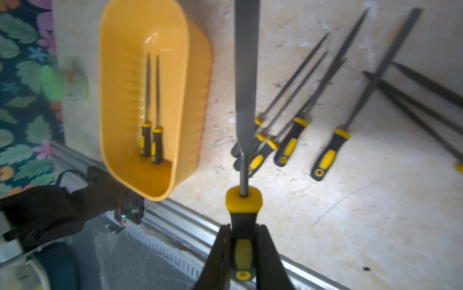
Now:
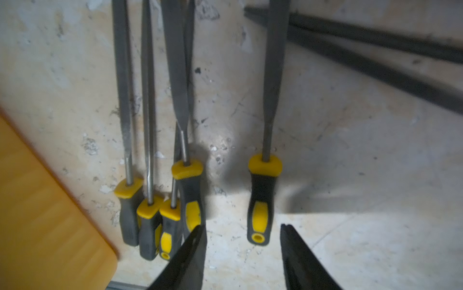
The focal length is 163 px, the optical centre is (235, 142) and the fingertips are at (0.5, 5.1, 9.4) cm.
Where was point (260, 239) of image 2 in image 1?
[320, 174]
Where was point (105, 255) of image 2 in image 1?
[195, 159]
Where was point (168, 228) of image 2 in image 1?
[264, 153]
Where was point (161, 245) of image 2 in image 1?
[250, 164]
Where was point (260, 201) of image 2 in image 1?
[332, 149]
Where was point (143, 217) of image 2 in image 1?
[257, 139]
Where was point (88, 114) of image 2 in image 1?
[260, 80]
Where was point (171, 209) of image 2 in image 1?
[273, 142]
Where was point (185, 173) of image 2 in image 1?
[302, 122]
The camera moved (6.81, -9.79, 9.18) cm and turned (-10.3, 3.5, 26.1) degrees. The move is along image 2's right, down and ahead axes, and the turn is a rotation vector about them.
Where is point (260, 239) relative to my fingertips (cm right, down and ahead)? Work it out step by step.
In image 1: (320, 174)
Lens distortion: small
Without the rotation = (320, 174) rotated by (10.3, -3.5, -26.1) degrees = (307, 108)
Shift in y = 108 - 239 = -131 px
Pixels from centre = 108 - 142 = -34 px
Depth = (focal length · move down - pixels from centre · move ahead) / shift = (163 · (-9.79) - (-34) · 9.18) / (-131) = (-1595.77 - (-312.12)) / (-131) = -1283.65 / (-131) = 9.8 cm
Right of the camera ≈ 1.5 cm
Down from the camera ≈ 5.5 cm
Offset = (right, down, depth) - fingertips = (1.5, 5.5, 9.8) - (0.5, 5.1, 9.4) = (1.0, 0.4, 0.4) cm
Is that point where the fingertips would close? yes
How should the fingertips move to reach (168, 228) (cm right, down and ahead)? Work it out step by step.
In image 1: (264, 153)
Lens distortion: small
Without the rotation = (264, 153) rotated by (10.3, -3.5, -26.1) degrees = (250, 113)
Shift in y = 113 - 228 = -115 px
Pixels from centre = 113 - 142 = -29 px
Depth = (focal length · move down - pixels from centre · move ahead) / shift = (163 · (-9.79) - (-29) · 9.18) / (-115) = (-1595.77 - (-266.22)) / (-115) = -1329.55 / (-115) = 11.6 cm
Right of the camera ≈ -4.8 cm
Down from the camera ≈ 5.8 cm
Offset = (right, down, depth) - fingertips = (-4.8, 5.8, 11.6) - (0.5, 5.1, 9.4) = (-5.3, 0.7, 2.2) cm
Is that point where the fingertips would close? no
